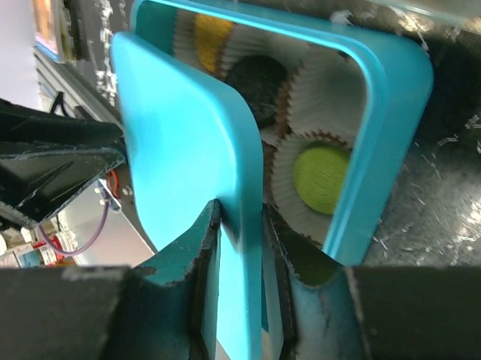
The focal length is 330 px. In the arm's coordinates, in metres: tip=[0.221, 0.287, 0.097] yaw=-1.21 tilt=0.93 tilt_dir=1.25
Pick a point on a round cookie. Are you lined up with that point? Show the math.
Round cookie: at (320, 167)
Spot straight below the gripper: (324, 171)
Offset right in the image: about -0.002 m
Offset up in the image: about 0.002 m
Image right, in the arm's axes = (cos(yaw), sin(yaw)) = (cos(-1.21), sin(-1.21)) = (0.353, -0.936)
Image up, in the arm's axes = (-sin(yaw), cos(yaw)) = (0.936, 0.353)
Move = offset right * image right + offset up * image up = -0.002 * (0.353, -0.936) + 0.002 * (0.936, 0.353) = (0.001, 0.003) m
Goal = tip + move = (0.221, 0.287) + (0.001, 0.003) = (0.222, 0.290) m
Distance to move = sqrt(0.001^2 + 0.003^2) = 0.003 m
Lined up (within 0.02 m)? 0.003 < 0.02, so yes
